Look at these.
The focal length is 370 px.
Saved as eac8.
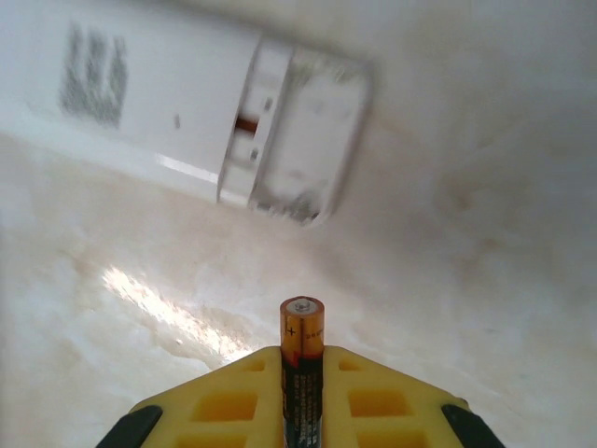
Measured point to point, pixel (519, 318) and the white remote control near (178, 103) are 13.7 cm apart.
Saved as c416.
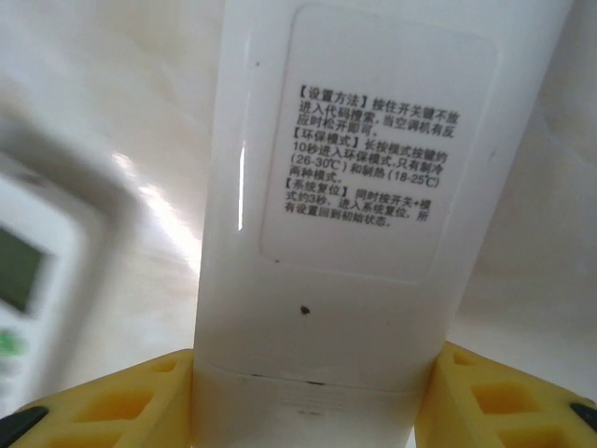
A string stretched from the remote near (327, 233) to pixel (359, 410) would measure 4.1 cm.
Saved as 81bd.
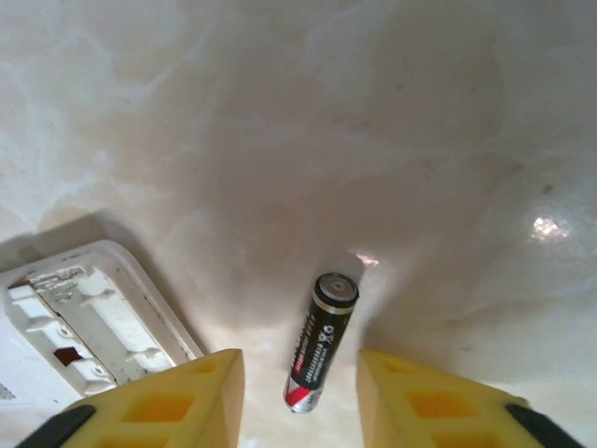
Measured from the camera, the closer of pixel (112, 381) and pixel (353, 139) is pixel (353, 139).
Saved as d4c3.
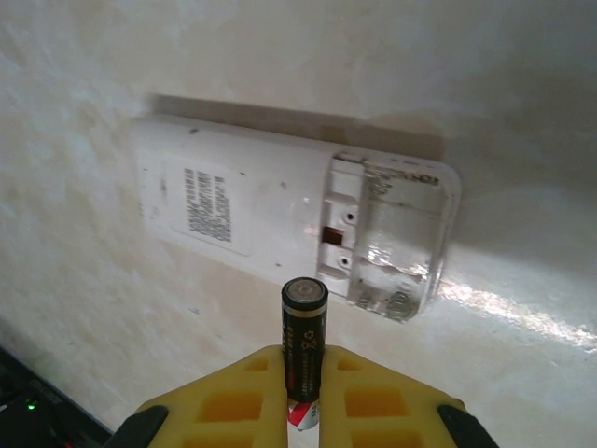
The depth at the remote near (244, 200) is 12.6 cm.
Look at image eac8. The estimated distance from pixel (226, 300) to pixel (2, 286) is 9.4 cm.
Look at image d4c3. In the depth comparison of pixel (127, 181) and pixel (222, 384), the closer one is pixel (222, 384).
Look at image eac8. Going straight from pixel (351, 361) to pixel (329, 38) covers 10.1 cm.
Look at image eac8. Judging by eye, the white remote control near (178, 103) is 11.2 cm from the camera.
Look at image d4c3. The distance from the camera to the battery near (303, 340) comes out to 7.9 cm.
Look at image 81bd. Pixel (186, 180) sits 8.3 cm from the camera.
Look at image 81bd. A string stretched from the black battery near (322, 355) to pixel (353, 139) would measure 4.9 cm.
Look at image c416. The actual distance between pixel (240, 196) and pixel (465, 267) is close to 4.2 cm.
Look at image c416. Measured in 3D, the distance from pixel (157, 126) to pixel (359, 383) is 9.0 cm.
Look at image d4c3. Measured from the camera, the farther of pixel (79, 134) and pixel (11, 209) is pixel (11, 209).
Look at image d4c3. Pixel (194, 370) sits 21.3 cm from the camera.
